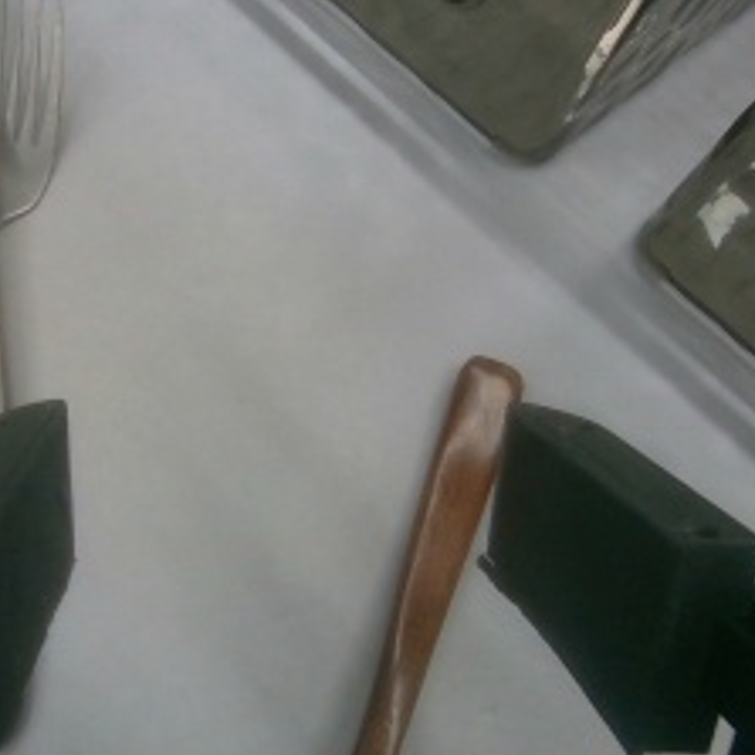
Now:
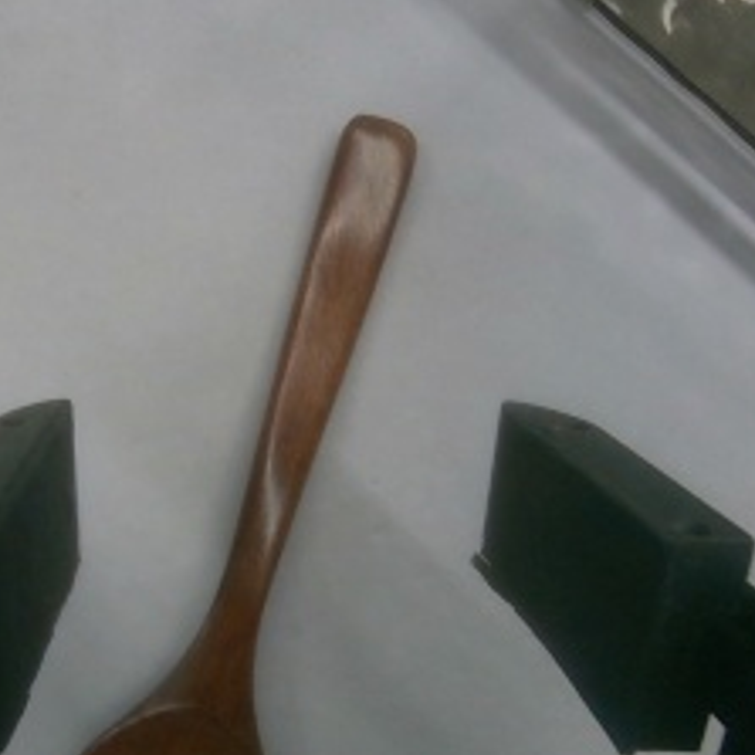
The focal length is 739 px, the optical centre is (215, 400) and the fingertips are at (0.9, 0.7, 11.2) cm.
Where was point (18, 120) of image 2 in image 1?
[197, 338]
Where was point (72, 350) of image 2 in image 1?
[229, 529]
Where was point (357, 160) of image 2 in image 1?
[475, 394]
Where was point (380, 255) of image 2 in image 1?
[492, 471]
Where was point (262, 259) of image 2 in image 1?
[392, 466]
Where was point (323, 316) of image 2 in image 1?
[444, 520]
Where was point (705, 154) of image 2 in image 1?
out of view
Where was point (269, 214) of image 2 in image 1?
[398, 430]
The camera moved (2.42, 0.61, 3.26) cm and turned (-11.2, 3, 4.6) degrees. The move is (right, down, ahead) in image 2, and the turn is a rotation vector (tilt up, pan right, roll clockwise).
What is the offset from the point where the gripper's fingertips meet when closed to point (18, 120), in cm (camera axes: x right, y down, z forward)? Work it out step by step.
Same point in image 1: (197, 338)
Lens distortion: small
With the camera's turn undone = (197, 338) rotated by (11.2, -3, -4.6) degrees = (146, 191)
Parallax in x = 146 - 18 = 128 px
Pixels from centre = 146 - 215 = -69 px
Depth = (focal length × move right - pixels from centre × move ahead) / parallax = (739 × 2.42 - (-69) × 3.26) / 128 = (1788.38 - (-224.94)) / 128 = 2013.32 / 128 = 15.7 cm
Right of the camera = (x - centre x) × depth / focal length = (18 - 215) × 15.7 / 739 = -4.2 cm
Down from the camera = (y - centre y) × depth / focal length = (120 - 400) × 15.7 / 739 = -5.9 cm
Offset = (right, down, depth) - fingertips = (-4.2, -5.9, 15.7) - (0.9, 0.7, 11.2) = (-5.1, -6.6, 4.5) cm
Between the fingers? no
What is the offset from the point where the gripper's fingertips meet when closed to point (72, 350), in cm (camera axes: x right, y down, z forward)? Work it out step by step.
Same point in image 1: (229, 529)
Lens distortion: small
With the camera's turn undone = (229, 529) rotated by (11.2, -3, -4.6) degrees = (195, 383)
Parallax in x = 195 - 72 = 123 px
Pixels from centre = 195 - 215 = -20 px
Depth = (focal length × move right - pixels from centre × move ahead) / parallax = (739 × 2.42 - (-20) × 3.26) / 123 = (1788.38 - (-65.2)) / 123 = 1853.58 / 123 = 15.1 cm
Right of the camera = (x - centre x) × depth / focal length = (72 - 215) × 15.1 / 739 = -2.9 cm
Down from the camera = (y - centre y) × depth / focal length = (350 - 400) × 15.1 / 739 = -1.0 cm
Offset = (right, down, depth) - fingertips = (-2.9, -1.0, 15.1) - (0.9, 0.7, 11.2) = (-3.8, -1.7, 3.9) cm
Between the fingers? no
